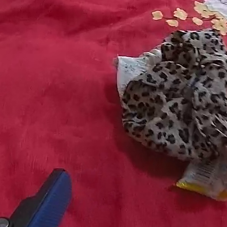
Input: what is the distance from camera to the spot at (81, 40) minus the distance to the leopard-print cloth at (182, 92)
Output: The spot at (81, 40) is 3.5 inches farther back.
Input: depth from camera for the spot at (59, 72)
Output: That's 9.4 inches.
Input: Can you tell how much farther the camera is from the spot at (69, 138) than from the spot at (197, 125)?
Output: by 1.6 inches
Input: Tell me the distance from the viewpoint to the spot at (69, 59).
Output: 9.7 inches.
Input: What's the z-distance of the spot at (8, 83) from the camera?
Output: That's 8.9 inches.
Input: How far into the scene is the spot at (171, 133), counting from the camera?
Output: 7.0 inches from the camera.
